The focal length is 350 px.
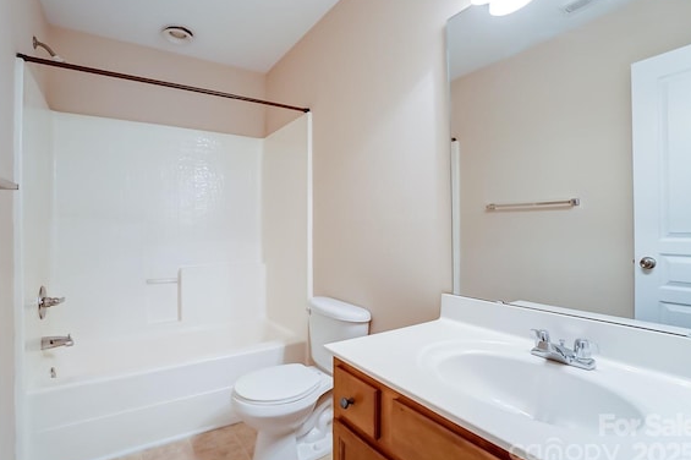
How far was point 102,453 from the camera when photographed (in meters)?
1.73

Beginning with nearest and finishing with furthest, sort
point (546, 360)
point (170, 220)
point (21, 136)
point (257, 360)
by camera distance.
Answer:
1. point (546, 360)
2. point (21, 136)
3. point (257, 360)
4. point (170, 220)

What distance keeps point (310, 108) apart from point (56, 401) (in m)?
2.11

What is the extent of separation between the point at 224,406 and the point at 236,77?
2512mm

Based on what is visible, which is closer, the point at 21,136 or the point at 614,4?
the point at 614,4

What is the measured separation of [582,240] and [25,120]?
2.33m

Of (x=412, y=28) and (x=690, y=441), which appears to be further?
(x=412, y=28)

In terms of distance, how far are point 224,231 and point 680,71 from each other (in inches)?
108

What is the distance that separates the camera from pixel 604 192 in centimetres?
104

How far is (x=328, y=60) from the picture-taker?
2148 millimetres

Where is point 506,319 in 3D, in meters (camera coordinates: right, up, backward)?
(0.54, -0.30, -1.21)

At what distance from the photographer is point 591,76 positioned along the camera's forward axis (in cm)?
106

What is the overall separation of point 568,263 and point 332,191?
1295mm

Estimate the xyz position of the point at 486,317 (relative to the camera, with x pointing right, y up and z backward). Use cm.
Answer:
(50, -31, -127)

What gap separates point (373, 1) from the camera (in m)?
1.78

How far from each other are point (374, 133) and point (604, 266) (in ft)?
3.64

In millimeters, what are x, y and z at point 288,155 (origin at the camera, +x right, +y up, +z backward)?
(-433, 554, -2604)

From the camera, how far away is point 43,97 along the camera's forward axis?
79.8 inches

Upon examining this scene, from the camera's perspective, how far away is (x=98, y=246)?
7.84 feet

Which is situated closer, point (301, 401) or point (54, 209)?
point (301, 401)

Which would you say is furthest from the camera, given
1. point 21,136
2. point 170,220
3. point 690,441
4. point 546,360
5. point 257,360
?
point 170,220

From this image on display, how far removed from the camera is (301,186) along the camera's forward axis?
94.4 inches

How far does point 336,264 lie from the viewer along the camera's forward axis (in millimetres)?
2081
